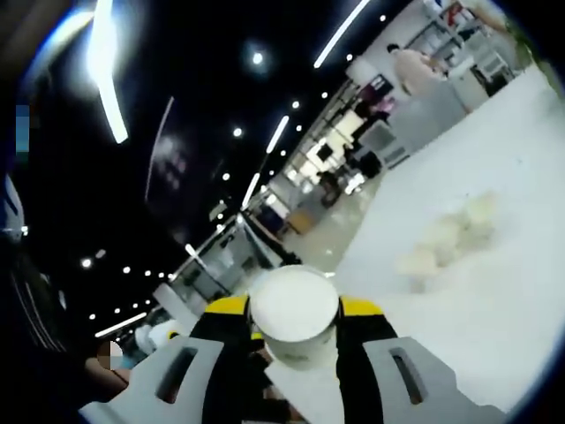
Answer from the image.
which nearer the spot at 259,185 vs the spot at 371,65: The spot at 371,65
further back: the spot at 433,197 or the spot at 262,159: The spot at 262,159
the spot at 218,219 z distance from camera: 6.18 m
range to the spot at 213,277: 5.78 m
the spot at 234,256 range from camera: 6.10 m
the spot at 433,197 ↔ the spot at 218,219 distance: 6.46 m
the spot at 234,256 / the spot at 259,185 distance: 2.60 m
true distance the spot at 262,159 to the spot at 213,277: 4.26 m
